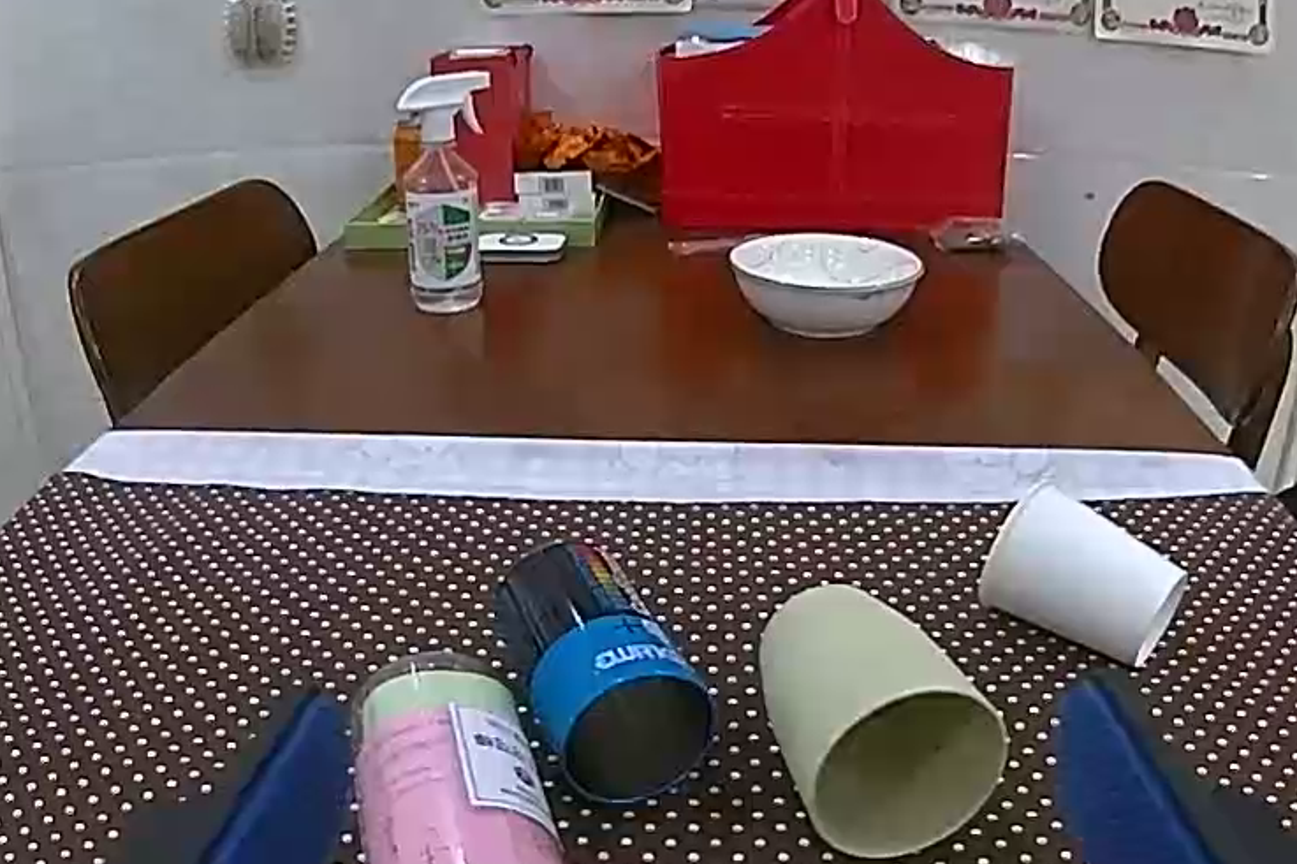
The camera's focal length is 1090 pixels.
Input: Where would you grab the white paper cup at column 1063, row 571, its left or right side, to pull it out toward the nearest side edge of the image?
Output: right
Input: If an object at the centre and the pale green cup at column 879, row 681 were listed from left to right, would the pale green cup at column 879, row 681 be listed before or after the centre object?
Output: after
